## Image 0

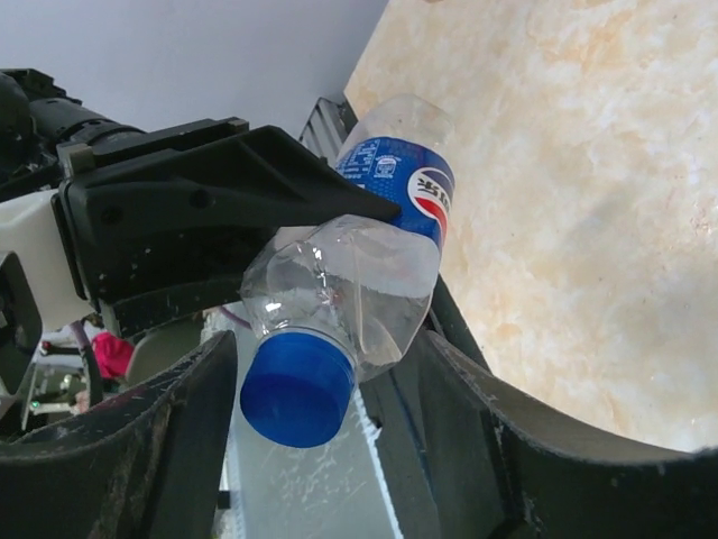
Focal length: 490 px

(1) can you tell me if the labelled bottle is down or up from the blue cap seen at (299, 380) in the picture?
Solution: up
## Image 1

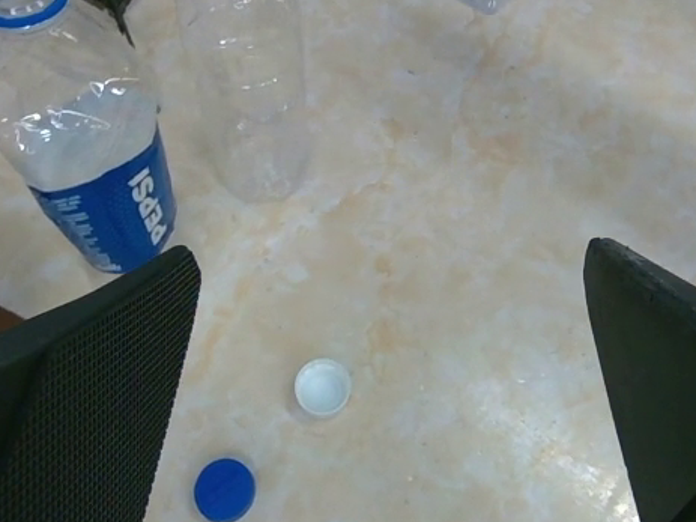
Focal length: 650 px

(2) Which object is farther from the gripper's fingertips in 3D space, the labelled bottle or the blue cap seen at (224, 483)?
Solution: blue cap
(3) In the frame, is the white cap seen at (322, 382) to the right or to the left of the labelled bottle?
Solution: right
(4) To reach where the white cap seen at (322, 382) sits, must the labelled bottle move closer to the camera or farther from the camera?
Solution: farther
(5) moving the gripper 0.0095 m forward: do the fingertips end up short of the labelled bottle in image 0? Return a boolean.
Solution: True
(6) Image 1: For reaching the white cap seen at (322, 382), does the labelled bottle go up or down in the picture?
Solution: down
